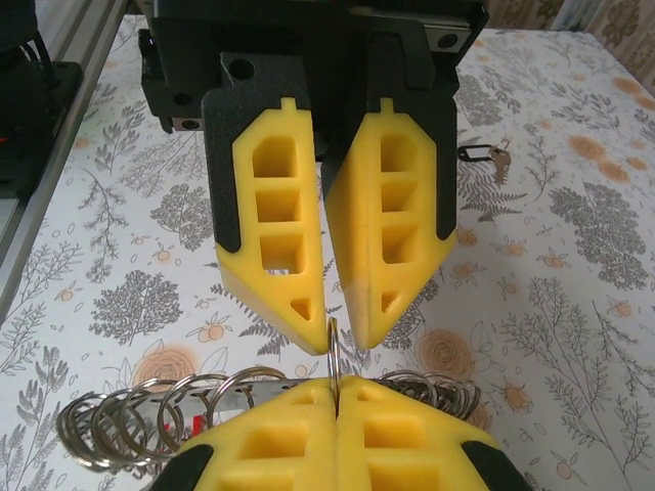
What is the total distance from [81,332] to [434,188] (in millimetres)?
272

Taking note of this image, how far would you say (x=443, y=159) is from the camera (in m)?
0.11

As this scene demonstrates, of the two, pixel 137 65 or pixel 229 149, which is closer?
pixel 229 149

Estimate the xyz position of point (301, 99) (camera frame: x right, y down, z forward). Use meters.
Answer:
(-0.007, -0.037, 0.100)

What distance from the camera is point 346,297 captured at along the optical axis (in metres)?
0.13

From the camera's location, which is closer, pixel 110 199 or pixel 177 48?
pixel 177 48

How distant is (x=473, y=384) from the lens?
0.28 metres

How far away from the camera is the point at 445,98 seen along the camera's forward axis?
0.11 m

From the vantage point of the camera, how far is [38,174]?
0.35 meters

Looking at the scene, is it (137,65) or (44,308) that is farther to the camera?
(137,65)

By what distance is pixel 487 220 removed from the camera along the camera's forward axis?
37.2 cm

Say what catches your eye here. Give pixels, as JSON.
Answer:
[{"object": "keyring", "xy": [334, 343]}, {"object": "dark ring", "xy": [481, 154]}]

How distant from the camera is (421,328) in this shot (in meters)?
0.30

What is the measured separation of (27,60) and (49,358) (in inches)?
10.36

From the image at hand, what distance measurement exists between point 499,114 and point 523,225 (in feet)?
0.57

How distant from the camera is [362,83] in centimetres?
10.6

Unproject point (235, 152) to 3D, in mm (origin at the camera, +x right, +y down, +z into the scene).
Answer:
(-22, -22, 95)

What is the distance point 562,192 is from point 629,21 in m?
0.41
